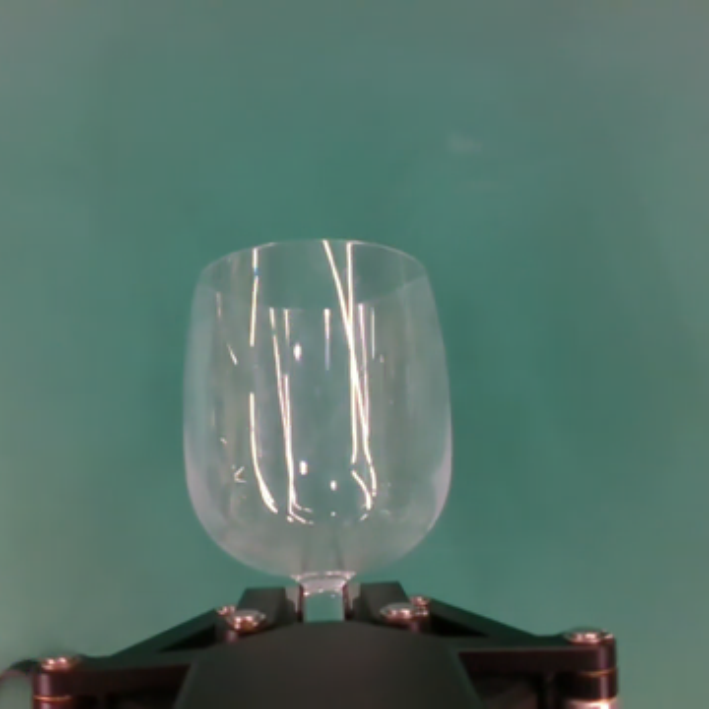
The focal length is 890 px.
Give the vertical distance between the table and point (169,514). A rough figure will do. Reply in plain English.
Point (169,514) is 0.00 meters above the table.

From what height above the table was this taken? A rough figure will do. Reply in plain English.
The lens's height over the table is 0.37 meters.

